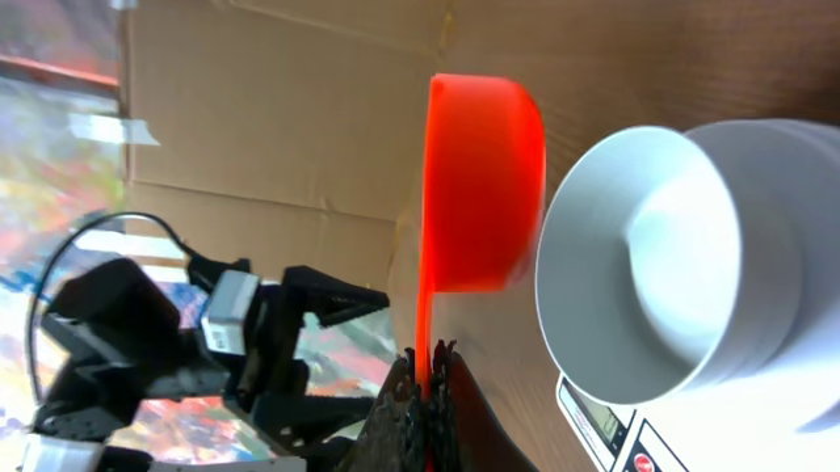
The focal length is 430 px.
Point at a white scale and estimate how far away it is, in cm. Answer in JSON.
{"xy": [754, 425], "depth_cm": 16.6}
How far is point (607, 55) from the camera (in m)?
0.345
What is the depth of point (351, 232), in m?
1.025
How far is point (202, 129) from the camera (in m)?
0.876
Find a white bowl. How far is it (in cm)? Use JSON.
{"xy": [670, 266], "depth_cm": 20.8}
